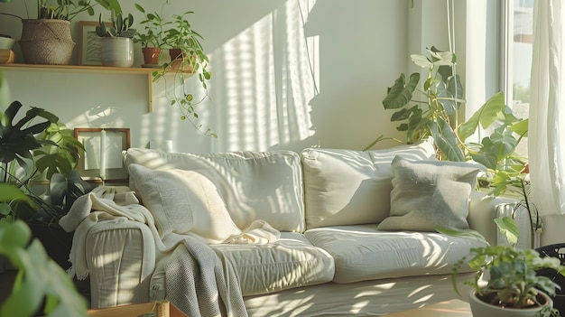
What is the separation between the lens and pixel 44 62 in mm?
3270

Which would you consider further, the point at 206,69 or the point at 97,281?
the point at 206,69

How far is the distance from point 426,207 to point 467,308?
126cm

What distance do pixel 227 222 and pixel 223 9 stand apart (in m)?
1.48

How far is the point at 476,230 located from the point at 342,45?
161 centimetres

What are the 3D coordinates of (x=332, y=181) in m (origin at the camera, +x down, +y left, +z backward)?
(0.14, -0.30, -3.55)

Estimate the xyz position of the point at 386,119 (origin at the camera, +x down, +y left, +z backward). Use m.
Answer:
(-0.28, -0.76, -4.27)

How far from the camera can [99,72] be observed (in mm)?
3506

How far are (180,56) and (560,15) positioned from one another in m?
2.16

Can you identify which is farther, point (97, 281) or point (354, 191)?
point (354, 191)

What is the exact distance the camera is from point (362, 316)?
284cm

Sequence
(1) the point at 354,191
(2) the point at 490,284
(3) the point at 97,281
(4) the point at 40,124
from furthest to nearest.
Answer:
(1) the point at 354,191, (4) the point at 40,124, (3) the point at 97,281, (2) the point at 490,284

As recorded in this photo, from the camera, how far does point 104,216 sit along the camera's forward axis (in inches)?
102

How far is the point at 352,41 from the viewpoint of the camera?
413 cm

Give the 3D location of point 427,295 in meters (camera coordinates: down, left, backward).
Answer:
(0.69, -0.73, -2.96)

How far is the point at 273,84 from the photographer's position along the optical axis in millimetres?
3912

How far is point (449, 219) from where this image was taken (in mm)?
3195

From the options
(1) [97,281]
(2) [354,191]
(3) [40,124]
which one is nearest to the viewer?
(1) [97,281]

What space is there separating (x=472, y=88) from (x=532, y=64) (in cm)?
77

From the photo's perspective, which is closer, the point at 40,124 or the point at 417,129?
the point at 40,124

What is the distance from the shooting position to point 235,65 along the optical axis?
3.81 metres

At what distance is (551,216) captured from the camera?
10.6ft

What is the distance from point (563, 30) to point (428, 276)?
1.53 metres
